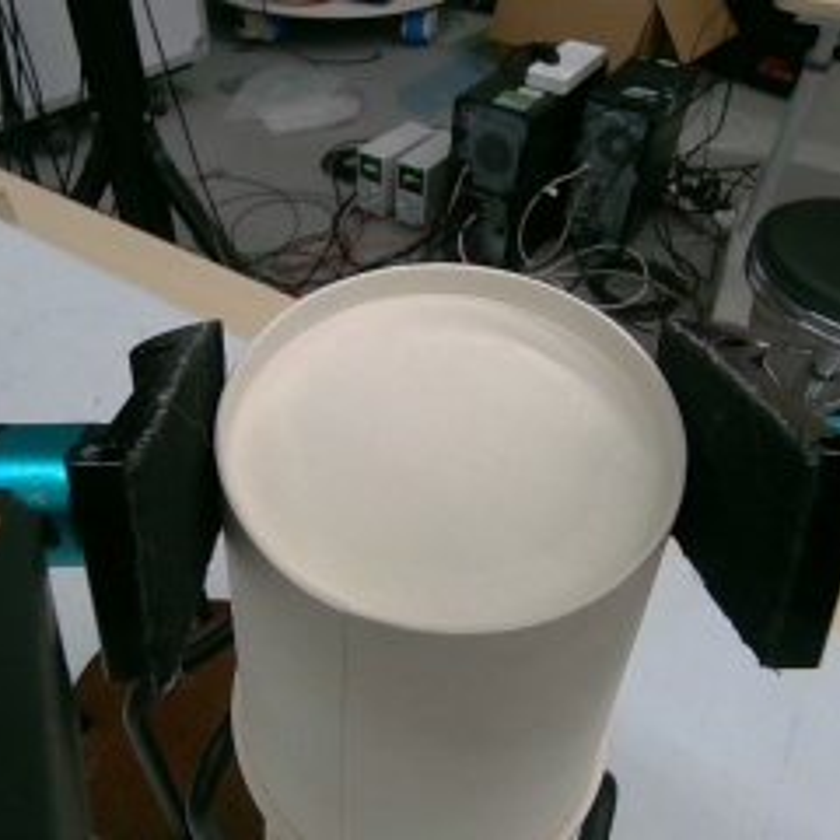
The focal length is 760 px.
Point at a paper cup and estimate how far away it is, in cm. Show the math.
Position in the image: (453, 453)
Endpoints: (229, 553), (659, 553)
Apparent size = 659 - 229 = 430 px
Physical size ~ 4.9 cm
Distance = focal length * physical size / apparent size = 760 * 4.9 / 430 = 8.7 cm
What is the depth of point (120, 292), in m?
0.524
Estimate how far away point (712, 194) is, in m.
1.864
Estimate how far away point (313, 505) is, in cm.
8.6
